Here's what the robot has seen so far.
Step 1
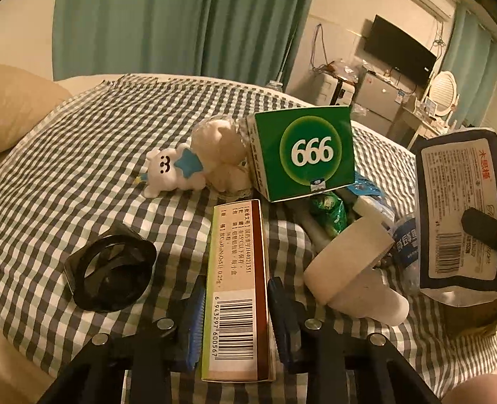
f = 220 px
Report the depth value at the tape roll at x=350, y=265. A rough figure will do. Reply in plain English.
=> In this image, the depth of the tape roll at x=350, y=265 is roughly 13 cm.
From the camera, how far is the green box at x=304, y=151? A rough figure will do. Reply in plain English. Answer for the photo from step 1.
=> The z-distance from the camera to the green box at x=304, y=151 is 18 cm.
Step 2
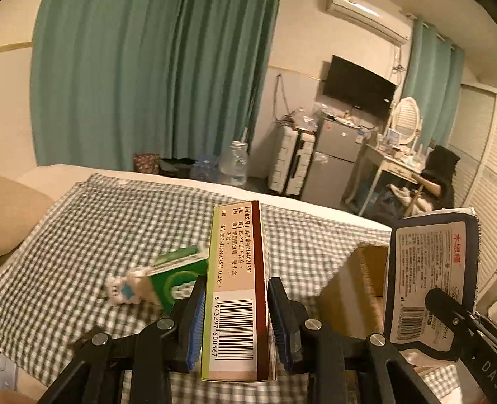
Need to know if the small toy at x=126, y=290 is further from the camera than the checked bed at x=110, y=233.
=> No
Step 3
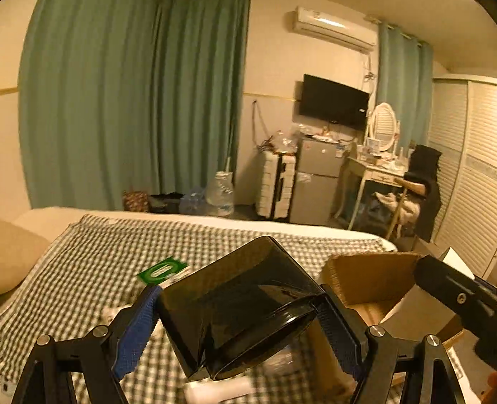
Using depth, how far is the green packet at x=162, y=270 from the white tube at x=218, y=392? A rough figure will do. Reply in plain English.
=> Straight-line distance, the green packet at x=162, y=270 to the white tube at x=218, y=392: 24 cm.
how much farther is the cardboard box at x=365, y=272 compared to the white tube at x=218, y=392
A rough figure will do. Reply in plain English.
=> The distance from the camera to the cardboard box at x=365, y=272 exceeds that to the white tube at x=218, y=392 by 16 cm.
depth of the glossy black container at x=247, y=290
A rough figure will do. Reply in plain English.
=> From where the picture was taken, the glossy black container at x=247, y=290 is about 9 cm away.
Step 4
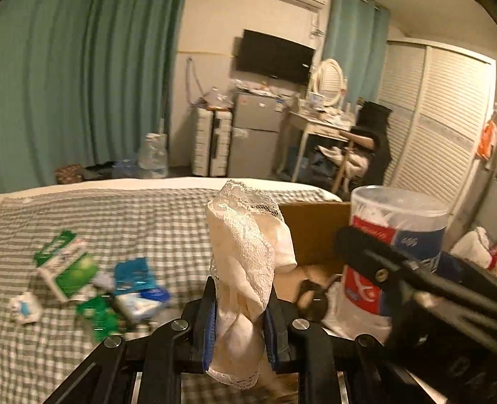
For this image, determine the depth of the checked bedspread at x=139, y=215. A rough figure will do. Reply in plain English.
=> The range from the camera to the checked bedspread at x=139, y=215 is 46 cm.
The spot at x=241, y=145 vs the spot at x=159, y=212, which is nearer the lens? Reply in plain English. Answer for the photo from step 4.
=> For the spot at x=241, y=145 versus the spot at x=159, y=212, closer to the camera is the spot at x=159, y=212.
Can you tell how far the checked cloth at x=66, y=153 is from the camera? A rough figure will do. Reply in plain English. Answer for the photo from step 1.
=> The estimated depth of the checked cloth at x=66, y=153 from the camera is 24 cm.
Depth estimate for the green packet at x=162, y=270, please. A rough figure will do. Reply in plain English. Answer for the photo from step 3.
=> Judging by eye, the green packet at x=162, y=270 is 38 cm from the camera.
